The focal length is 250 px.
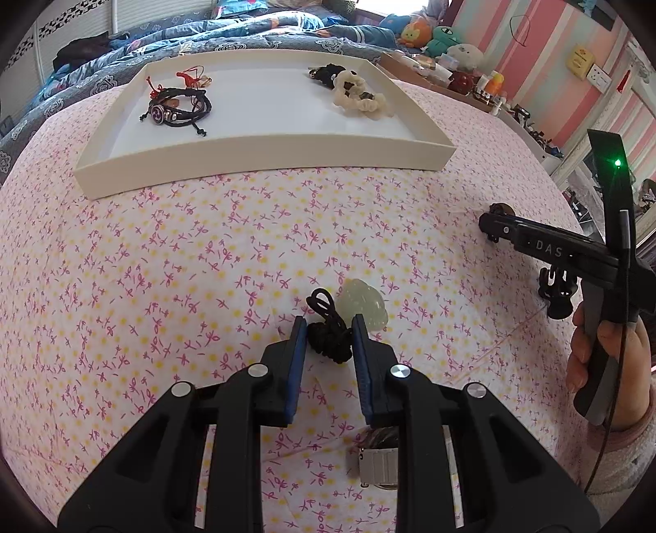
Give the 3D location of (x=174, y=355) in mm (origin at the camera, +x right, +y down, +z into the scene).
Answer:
(-79, 48, 106)

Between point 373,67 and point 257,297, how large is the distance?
360 millimetres

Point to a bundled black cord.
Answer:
(331, 340)

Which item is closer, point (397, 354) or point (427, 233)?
point (397, 354)

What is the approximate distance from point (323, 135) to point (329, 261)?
0.089 m

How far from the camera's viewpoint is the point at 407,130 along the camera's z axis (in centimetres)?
25.9

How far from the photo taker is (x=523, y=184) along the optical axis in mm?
302

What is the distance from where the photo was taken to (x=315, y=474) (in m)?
0.094

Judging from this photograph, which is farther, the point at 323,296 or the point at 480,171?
the point at 480,171

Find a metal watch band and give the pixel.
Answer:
(379, 464)

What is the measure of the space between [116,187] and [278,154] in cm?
12.9

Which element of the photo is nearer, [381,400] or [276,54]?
[381,400]

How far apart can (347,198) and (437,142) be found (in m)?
0.134

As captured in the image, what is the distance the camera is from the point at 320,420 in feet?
0.358

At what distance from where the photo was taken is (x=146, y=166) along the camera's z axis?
0.133 metres

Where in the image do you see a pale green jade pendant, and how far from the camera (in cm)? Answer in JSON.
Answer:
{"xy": [363, 303], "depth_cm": 14.1}

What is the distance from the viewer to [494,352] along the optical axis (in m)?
0.150

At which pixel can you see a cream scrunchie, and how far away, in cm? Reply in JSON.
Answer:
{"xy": [356, 94], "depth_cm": 25.3}

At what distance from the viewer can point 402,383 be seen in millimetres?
70

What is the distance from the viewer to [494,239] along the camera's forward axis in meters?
0.201

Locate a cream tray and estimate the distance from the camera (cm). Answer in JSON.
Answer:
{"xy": [262, 157], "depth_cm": 16.6}

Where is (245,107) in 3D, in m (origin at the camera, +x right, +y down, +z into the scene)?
(-0.085, -0.159, 0.217)
